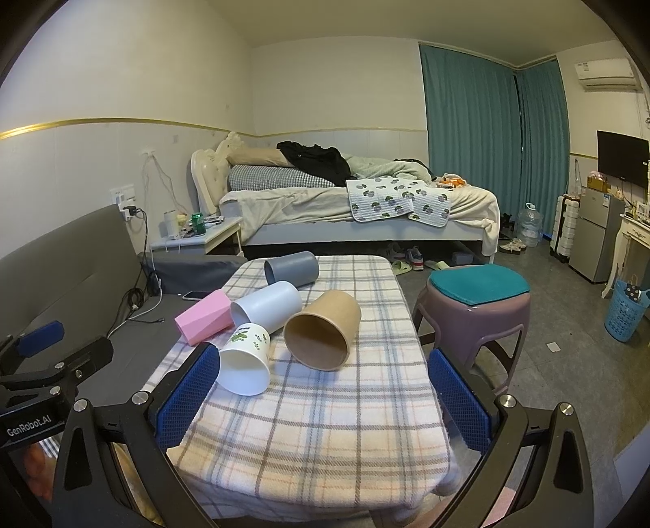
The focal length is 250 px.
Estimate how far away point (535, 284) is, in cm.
140.8
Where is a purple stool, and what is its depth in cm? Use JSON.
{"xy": [463, 329], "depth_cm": 50.7}
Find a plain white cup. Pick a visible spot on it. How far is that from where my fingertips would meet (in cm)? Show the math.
Where the fingertips would meet: pixel (326, 342), depth: about 12.9 cm
Plain white cup: pixel (269, 307), depth: about 36.4 cm
Ahead = object depth - fingertip depth = 36.4 - 12.9 = 23.5 cm
Right of the fingertips: about -8.3 cm
Down from the fingertips: about 1.4 cm
Distance = sqrt(ahead^2 + right^2 + down^2) = sqrt(23.5^2 + (-8.3)^2 + 1.4^2) = 25.0 cm
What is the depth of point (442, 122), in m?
2.48
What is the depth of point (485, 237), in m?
1.48
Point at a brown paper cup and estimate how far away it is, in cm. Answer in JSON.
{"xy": [319, 336], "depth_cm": 37.0}
